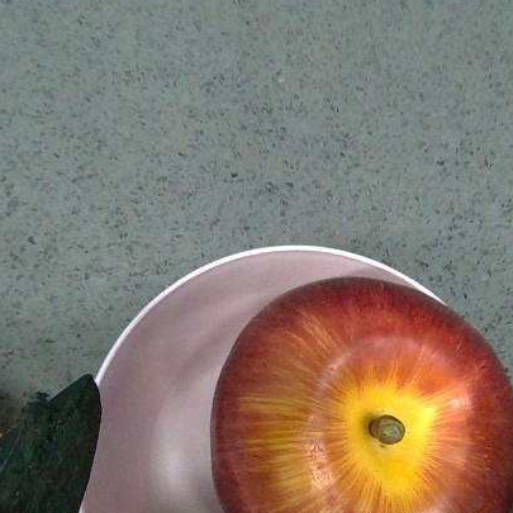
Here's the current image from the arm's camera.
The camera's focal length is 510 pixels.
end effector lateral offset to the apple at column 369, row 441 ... 0.012m right
